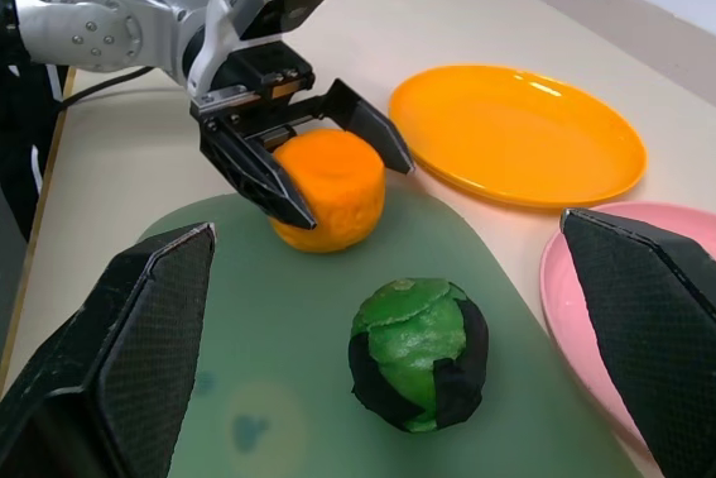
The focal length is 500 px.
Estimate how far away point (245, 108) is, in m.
0.277
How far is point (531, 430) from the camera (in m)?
0.221
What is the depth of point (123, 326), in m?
0.063
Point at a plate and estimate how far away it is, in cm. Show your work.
Position in the image: (507, 134)
Opposite edges: (390, 109), (644, 164)
Apparent span = √((644 - 390)² + (164 - 109)²) = 260 px
Physical span ≈ 19.9 cm
Depth = focal length · physical span / apparent span = 500 · 19.9 / 260 = 38.3 cm
